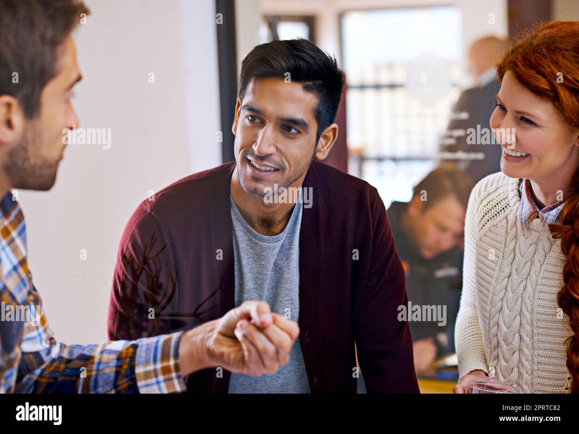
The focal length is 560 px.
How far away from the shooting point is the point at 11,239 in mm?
1245

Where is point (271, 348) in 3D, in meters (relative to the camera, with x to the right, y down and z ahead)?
(-0.04, 0.27, 1.17)

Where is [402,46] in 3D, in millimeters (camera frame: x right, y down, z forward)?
(309, -467, 1540)

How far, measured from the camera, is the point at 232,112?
1.34 m

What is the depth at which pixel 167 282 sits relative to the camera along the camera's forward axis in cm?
135

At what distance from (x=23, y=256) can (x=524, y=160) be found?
45.3 inches

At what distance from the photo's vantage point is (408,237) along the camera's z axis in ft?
5.36

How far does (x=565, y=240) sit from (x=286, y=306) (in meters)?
0.65

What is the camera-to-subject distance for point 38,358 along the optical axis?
1.23 metres

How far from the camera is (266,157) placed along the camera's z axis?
1273 millimetres

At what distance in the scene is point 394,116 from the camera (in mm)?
1567

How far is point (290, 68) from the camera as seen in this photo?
49.6 inches

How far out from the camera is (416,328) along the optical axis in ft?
4.69

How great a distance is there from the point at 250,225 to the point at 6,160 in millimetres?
547

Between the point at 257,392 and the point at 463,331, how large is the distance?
0.54 meters

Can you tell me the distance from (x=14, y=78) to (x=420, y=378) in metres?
1.21

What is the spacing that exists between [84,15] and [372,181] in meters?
0.80

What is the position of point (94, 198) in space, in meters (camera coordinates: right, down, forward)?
(-0.47, -0.05, 1.36)
